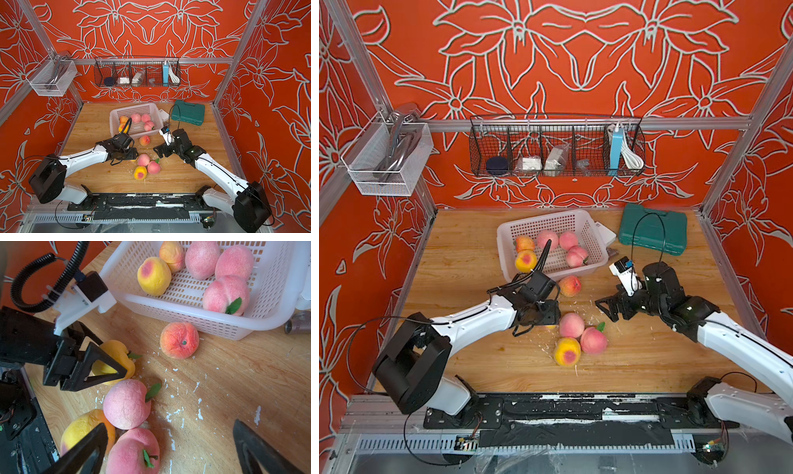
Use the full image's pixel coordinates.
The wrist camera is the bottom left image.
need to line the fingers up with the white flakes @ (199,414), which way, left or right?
Right!
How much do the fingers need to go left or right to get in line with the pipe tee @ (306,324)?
22.7 cm to the right.
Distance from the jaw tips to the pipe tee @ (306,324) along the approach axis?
About 15.7 cm, forward only.
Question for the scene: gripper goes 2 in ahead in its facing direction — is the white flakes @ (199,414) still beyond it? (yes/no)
yes
